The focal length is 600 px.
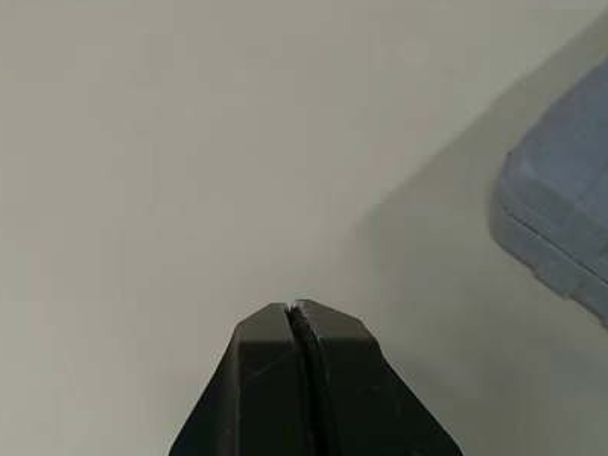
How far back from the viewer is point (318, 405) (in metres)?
0.068

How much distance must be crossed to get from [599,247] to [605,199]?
1.4 centimetres

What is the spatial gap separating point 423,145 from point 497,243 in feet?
0.156

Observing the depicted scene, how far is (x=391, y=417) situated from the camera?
6.6 cm

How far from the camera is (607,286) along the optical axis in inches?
7.52

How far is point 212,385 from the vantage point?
73 mm

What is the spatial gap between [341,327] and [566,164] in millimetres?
140

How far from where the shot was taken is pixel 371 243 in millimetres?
216

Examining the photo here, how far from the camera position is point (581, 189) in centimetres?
18.9

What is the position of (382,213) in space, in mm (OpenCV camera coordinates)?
(28, -5, 222)

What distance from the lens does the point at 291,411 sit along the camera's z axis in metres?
0.065

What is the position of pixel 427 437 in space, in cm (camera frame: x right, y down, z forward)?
(1.3, 2.3, 6.5)

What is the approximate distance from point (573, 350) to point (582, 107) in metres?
0.078

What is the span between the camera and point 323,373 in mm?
70

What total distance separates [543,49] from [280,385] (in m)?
0.232

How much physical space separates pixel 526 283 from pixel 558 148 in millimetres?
45

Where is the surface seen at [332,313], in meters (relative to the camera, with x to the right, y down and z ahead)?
(0.004, 0.012, 0.084)

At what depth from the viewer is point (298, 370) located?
7.1 cm
